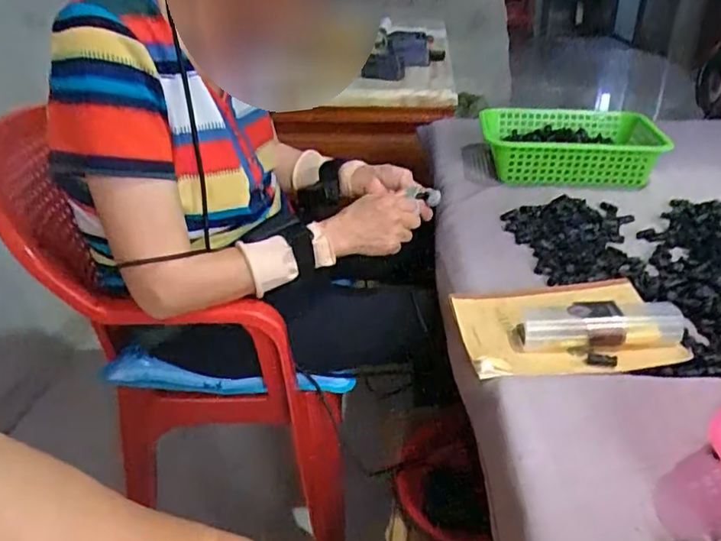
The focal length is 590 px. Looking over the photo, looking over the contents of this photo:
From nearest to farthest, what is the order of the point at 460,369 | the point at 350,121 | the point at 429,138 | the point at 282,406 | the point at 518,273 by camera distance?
the point at 460,369 → the point at 518,273 → the point at 282,406 → the point at 429,138 → the point at 350,121

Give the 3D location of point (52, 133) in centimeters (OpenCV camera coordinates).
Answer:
(-43.4, -19.4, 86.7)

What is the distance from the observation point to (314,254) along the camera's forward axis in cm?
74.1

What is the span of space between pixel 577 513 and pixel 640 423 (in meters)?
0.117

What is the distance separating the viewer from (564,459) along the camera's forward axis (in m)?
0.443

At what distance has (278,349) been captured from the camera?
74.9cm

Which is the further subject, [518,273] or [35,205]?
[35,205]

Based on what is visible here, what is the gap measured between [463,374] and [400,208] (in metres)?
0.280

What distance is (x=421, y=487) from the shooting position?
665 millimetres

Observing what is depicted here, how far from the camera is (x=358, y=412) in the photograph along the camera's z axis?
872 mm

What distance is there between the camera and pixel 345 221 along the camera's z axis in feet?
2.484

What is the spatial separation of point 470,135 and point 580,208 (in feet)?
1.264

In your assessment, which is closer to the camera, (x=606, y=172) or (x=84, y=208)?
(x=84, y=208)

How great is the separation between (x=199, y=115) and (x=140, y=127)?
94mm

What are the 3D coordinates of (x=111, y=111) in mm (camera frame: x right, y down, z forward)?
(-274, -176, 674)

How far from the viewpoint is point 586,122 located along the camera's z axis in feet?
3.453

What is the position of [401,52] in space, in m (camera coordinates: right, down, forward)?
(0.135, -0.713, 1.923)

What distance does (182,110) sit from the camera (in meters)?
0.710

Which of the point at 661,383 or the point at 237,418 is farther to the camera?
the point at 237,418

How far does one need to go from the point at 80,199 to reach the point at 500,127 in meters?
0.697

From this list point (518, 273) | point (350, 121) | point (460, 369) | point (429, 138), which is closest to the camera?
point (460, 369)

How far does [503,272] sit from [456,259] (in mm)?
77

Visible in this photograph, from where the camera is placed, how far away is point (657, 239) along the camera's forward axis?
78.1 centimetres
